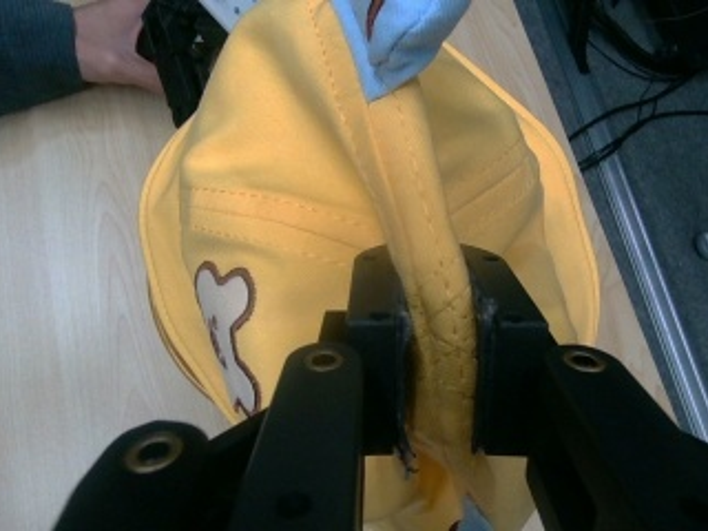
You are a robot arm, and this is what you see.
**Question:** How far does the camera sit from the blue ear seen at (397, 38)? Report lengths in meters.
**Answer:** 0.074 m

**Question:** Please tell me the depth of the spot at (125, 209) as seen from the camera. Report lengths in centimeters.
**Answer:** 41.6 cm

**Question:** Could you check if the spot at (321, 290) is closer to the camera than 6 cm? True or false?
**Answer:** False

